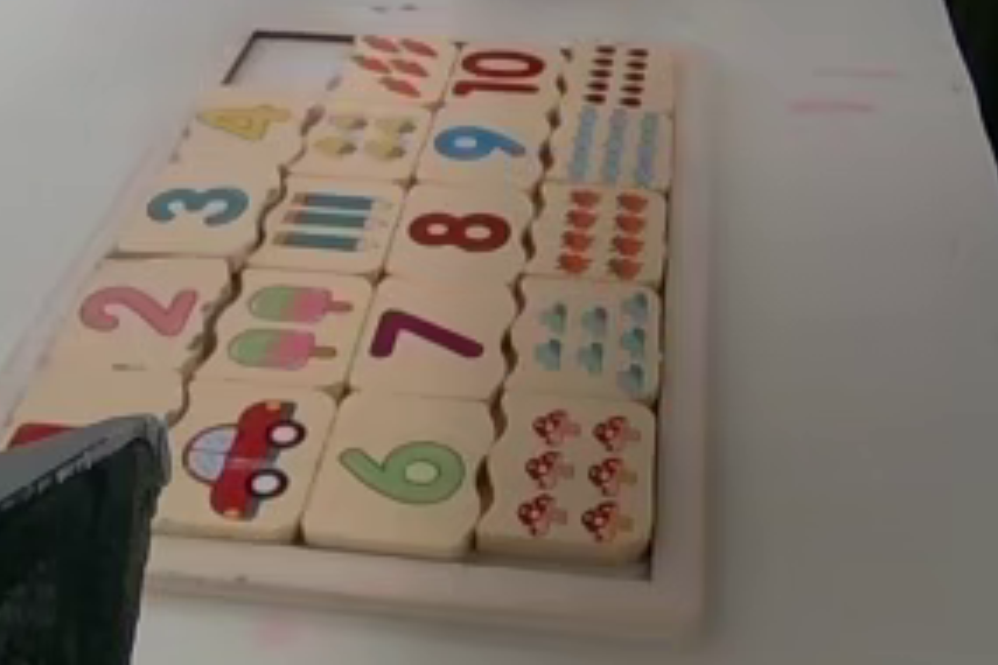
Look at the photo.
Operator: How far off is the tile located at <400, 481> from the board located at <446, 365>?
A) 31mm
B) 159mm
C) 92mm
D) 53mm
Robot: A
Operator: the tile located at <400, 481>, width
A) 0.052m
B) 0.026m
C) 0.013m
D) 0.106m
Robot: B
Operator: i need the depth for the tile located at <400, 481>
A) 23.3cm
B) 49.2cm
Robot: A
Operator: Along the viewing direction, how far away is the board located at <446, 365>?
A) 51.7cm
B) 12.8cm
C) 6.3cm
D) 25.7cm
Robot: D
